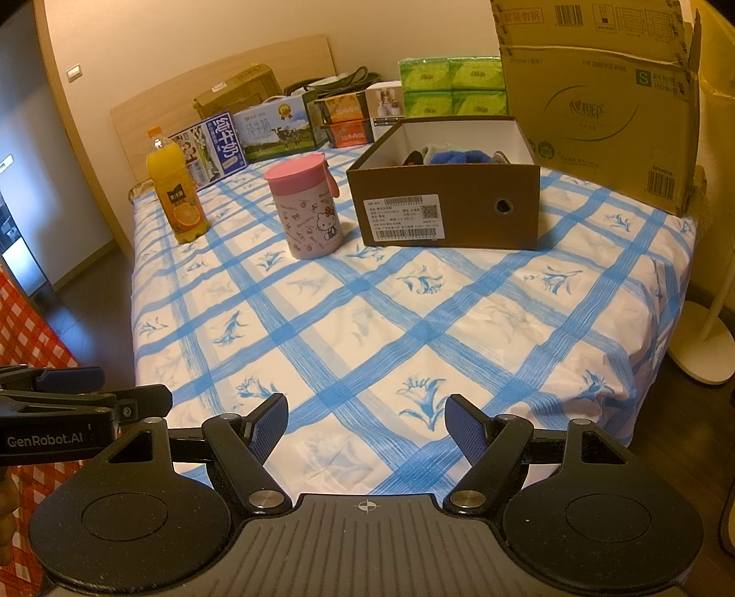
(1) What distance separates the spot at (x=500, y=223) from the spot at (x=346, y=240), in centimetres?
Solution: ~23.3 centimetres
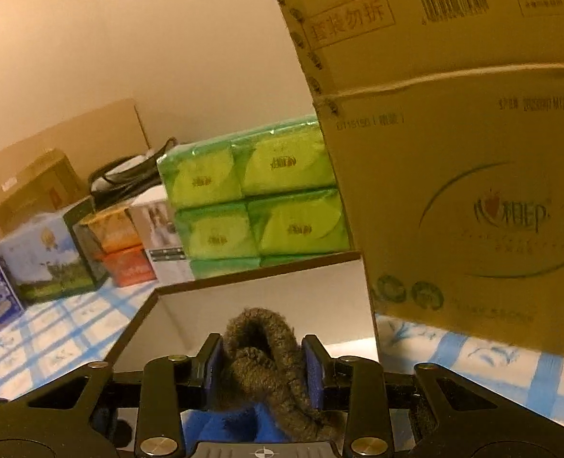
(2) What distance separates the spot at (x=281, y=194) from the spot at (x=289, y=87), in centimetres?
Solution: ~73.4 centimetres
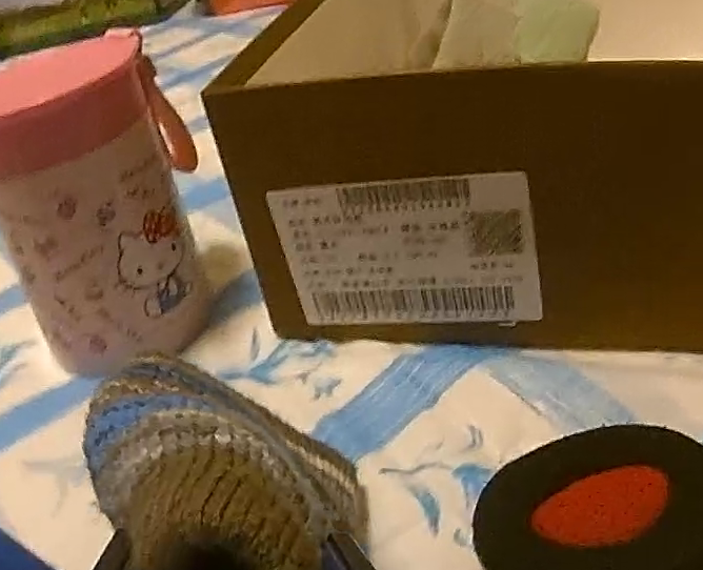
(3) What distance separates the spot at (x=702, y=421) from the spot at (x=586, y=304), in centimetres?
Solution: ~6.4 centimetres
